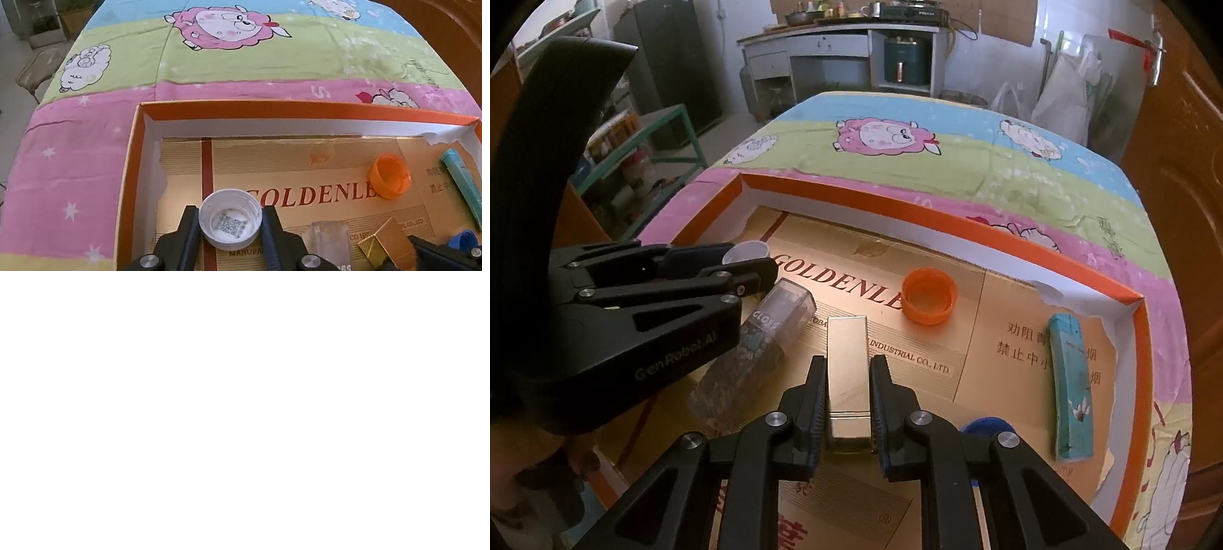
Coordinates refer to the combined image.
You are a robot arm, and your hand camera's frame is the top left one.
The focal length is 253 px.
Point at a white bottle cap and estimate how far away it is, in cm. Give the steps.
Pixel: (231, 223)
Edge pixels: (229, 188), (229, 251)
Apparent span = 251 - 188 = 63 px
Real span ≈ 3.1 cm
Depth = focal length · real span / apparent span = 253 · 3.1 / 63 = 12.4 cm
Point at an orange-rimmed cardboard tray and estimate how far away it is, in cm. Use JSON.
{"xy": [300, 111], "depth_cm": 14.4}
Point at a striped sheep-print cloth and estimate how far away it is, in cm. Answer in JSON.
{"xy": [234, 42], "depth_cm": 22.9}
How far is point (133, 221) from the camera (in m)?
0.108
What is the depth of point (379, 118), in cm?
15.3
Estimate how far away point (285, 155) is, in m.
0.154
